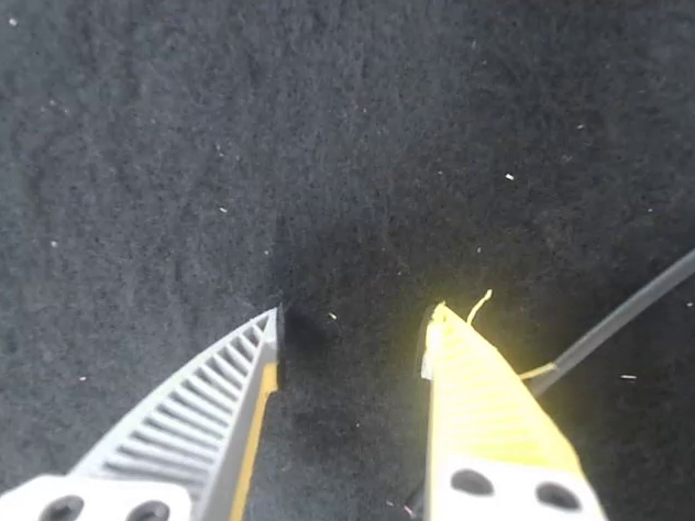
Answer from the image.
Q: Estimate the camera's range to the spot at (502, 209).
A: 11.8 centimetres
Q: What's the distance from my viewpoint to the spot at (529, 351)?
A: 12.4 centimetres
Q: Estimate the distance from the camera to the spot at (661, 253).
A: 12.0 centimetres
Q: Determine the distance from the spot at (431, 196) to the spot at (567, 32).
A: 4.6 centimetres
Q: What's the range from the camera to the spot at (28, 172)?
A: 11.7 centimetres
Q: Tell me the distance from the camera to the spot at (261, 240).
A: 11.9 centimetres
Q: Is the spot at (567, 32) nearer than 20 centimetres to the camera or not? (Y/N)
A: Y
